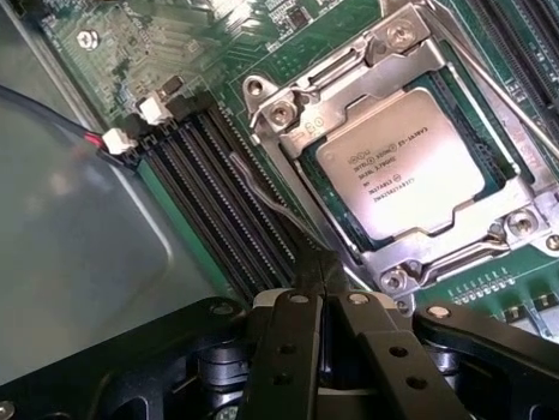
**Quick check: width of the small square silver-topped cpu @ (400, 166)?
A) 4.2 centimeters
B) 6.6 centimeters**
A

